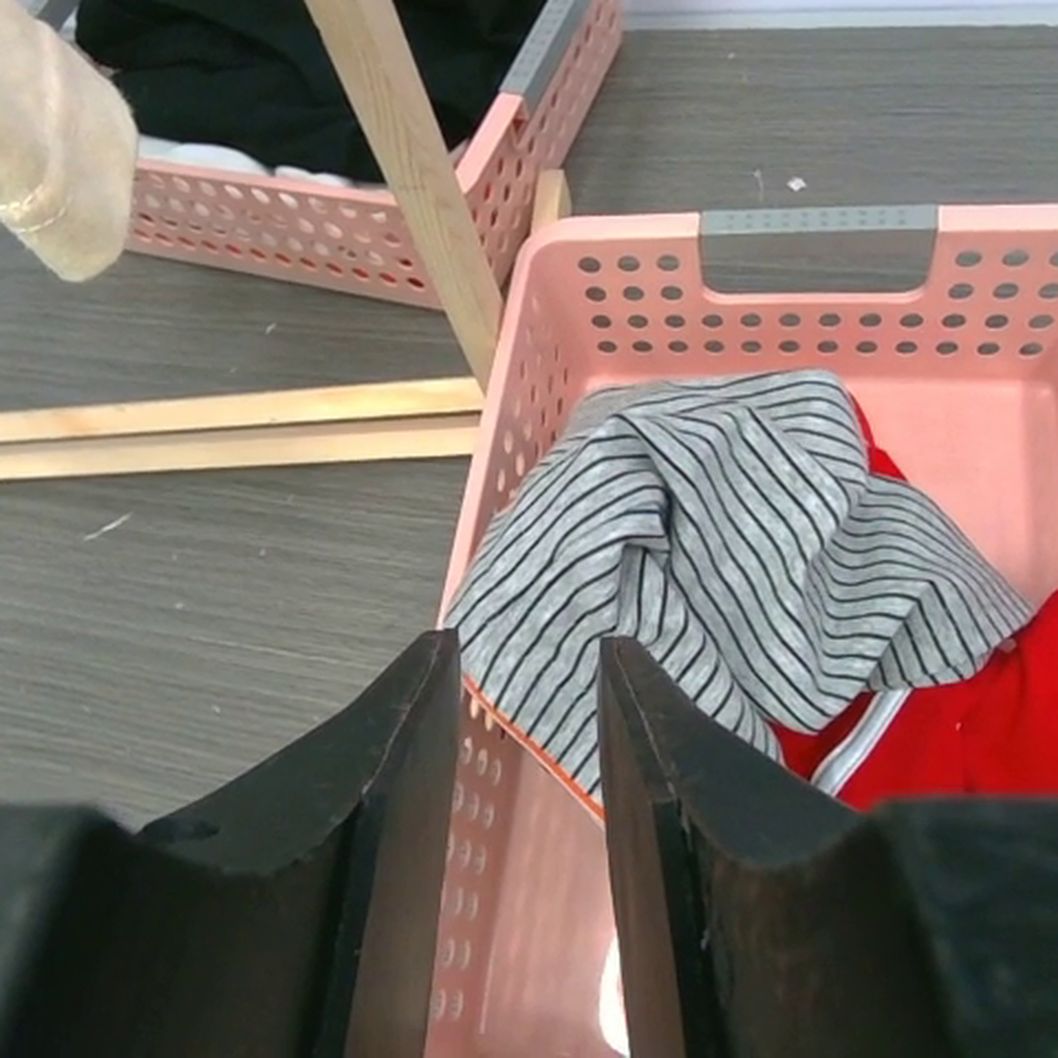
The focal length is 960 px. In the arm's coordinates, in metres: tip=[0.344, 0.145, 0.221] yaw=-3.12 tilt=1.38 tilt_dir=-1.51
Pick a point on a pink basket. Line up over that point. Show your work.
Pink basket: pixel (821, 221)
Going straight down, the gripper lands at: (660, 877)
Offset right in the image ~ 0.078 m
Offset up in the image ~ 0.197 m
Image right, in the arm's axes = (cos(yaw), sin(yaw)) = (cos(-3.12), sin(-3.12)) = (-1.000, -0.022)
Image up, in the arm's axes = (-sin(yaw), cos(yaw)) = (0.022, -1.000)
Move = offset right * image right + offset up * image up = 0.078 * (-1.000, -0.022) + 0.197 * (0.022, -1.000) = (-0.074, -0.199) m
New position = tip + move = (0.344, 0.145) + (-0.074, -0.199) = (0.270, -0.054) m
Distance to move = sqrt((-0.074)**2 + (-0.199)**2) = 0.212 m
Lined up before the move (within 0.02 m)? 0.212 >= 0.02, so no
